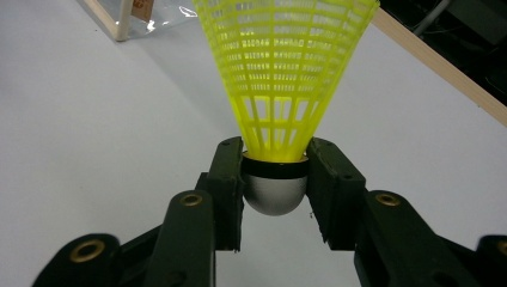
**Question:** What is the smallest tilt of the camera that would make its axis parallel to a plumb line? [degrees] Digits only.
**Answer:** 31

